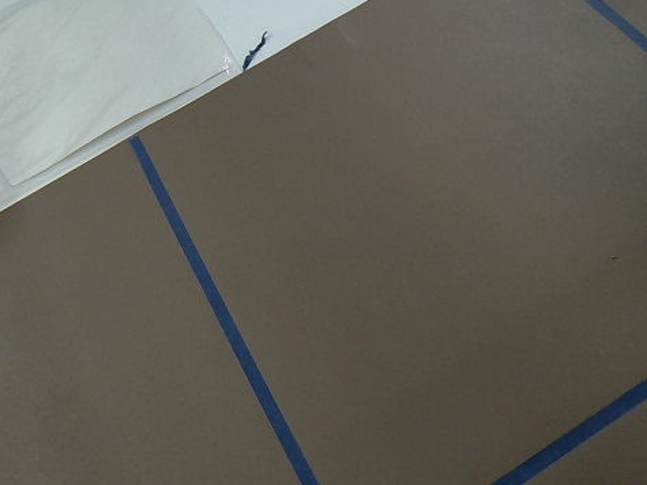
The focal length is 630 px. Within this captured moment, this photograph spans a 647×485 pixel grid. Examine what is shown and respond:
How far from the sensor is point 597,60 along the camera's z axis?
50.4cm

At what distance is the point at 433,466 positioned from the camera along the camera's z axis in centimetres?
40.7

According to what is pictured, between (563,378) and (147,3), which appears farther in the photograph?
(147,3)

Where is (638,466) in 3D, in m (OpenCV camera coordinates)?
(0.192, 0.137, 0.383)

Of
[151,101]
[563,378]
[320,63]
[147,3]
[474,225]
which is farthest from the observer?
[147,3]

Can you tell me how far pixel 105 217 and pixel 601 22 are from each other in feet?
1.467

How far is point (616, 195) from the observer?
0.455m

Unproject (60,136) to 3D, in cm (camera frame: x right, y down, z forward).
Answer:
(-29.7, -12.0, 72.6)

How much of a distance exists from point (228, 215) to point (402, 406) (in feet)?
0.672

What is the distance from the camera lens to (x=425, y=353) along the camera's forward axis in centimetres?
43.7

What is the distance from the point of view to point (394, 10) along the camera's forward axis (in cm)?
56.8

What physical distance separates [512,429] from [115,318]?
30.3 centimetres

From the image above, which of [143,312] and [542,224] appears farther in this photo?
[143,312]

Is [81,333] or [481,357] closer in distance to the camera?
[481,357]

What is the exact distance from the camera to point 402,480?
0.408m

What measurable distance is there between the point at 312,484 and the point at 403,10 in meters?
0.405

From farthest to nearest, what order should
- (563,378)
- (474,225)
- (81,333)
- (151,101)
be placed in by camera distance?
1. (151,101)
2. (81,333)
3. (474,225)
4. (563,378)

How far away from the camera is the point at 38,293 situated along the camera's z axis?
0.520m

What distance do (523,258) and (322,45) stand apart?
0.266 metres

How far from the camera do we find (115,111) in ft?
2.383

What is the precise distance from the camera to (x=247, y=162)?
1.745ft

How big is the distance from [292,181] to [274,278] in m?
0.084

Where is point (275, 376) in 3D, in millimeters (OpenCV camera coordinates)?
(-33, 95, 453)
